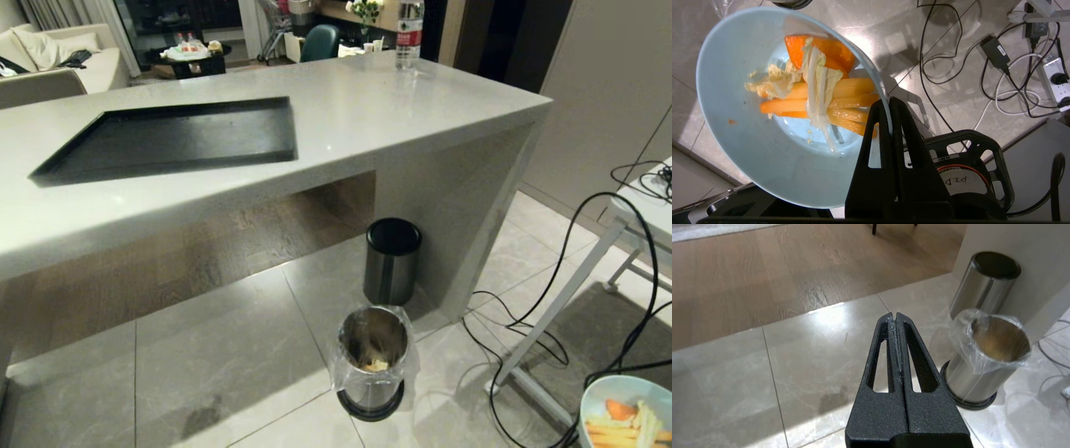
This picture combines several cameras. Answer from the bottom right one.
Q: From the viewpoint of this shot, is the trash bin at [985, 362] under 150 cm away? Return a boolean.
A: True
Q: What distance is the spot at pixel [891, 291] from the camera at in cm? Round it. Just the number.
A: 132
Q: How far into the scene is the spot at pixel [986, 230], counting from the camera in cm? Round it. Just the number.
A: 111
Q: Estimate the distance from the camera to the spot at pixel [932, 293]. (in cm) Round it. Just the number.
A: 132
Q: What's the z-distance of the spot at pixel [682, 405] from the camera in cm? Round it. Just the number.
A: 86
